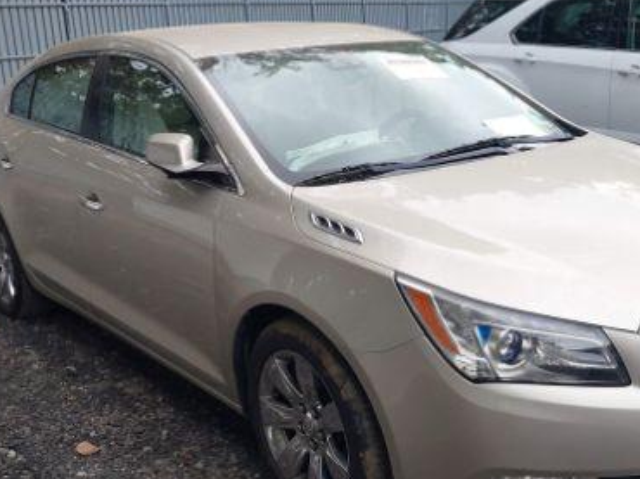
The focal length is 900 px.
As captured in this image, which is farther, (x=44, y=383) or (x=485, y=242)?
(x=44, y=383)

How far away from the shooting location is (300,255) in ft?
9.48

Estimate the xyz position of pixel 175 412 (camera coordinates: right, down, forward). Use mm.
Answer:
(-646, 774, 4008)

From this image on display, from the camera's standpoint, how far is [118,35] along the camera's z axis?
430cm

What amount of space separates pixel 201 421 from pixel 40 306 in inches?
63.9

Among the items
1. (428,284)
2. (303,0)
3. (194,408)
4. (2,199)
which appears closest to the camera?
(428,284)

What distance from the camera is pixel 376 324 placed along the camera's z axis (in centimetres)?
259

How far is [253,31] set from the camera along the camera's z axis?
417 centimetres

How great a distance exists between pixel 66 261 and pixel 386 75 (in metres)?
1.78

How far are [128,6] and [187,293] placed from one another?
35.0ft

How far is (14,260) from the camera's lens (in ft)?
16.4

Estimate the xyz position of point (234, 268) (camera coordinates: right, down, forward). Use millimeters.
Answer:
(-298, 103, 3141)

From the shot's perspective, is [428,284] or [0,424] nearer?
[428,284]

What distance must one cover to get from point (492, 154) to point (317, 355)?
124 cm

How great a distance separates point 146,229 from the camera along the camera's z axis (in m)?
3.65

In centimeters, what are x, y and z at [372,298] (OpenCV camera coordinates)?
(15, 17, 261)

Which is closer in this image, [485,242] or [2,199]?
[485,242]

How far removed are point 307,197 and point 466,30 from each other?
6.33 m

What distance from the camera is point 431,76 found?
13.2 ft

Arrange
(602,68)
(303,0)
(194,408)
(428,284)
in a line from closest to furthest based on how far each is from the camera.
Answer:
1. (428,284)
2. (194,408)
3. (602,68)
4. (303,0)

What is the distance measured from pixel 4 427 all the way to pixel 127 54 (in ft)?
5.74

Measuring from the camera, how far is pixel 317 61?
384 cm

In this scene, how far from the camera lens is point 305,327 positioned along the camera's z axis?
9.49 ft
